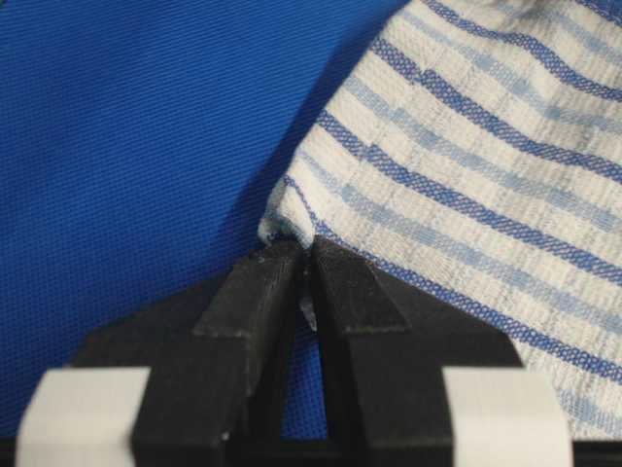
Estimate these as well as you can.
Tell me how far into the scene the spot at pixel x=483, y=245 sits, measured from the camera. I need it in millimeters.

167

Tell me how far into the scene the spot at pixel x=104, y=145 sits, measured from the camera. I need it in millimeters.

178

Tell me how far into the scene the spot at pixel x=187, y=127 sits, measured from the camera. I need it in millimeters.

180

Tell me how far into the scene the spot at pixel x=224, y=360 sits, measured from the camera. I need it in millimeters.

89

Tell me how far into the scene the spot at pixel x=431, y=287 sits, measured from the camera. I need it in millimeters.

162

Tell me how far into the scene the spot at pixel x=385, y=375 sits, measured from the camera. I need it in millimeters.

85

